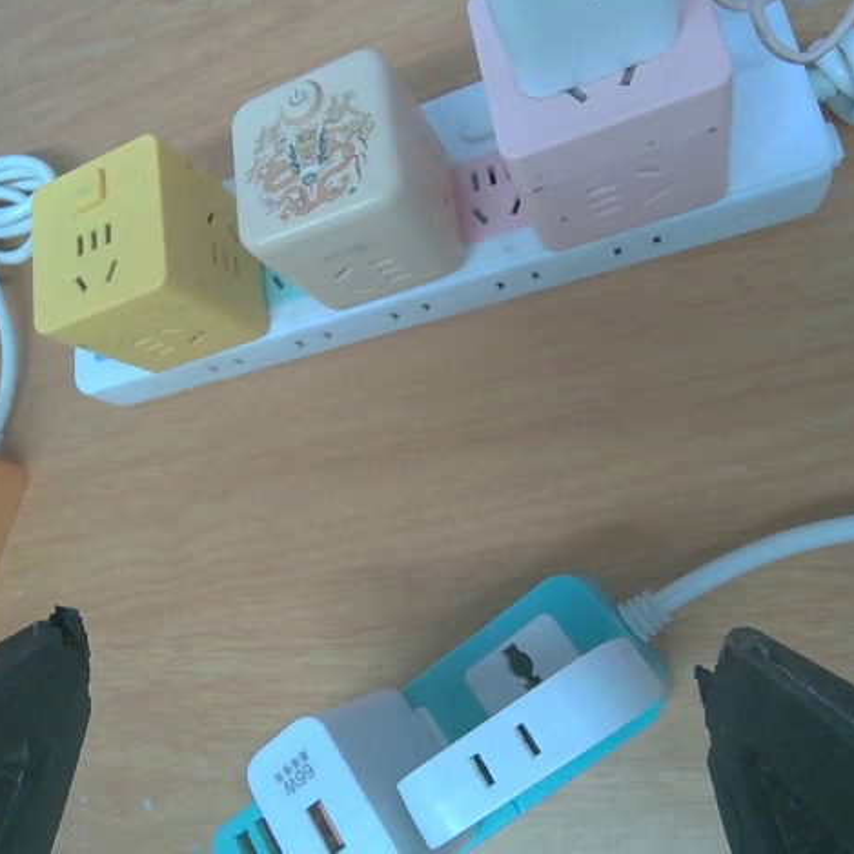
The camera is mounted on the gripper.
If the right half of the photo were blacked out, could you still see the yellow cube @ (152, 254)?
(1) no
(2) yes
2
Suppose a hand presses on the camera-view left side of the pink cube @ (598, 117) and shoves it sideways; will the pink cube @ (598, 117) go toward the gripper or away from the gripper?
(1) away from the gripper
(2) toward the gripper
1
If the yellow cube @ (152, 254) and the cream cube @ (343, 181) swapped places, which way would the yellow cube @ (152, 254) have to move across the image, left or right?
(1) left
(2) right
2
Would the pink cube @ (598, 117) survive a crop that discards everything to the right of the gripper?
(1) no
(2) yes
1
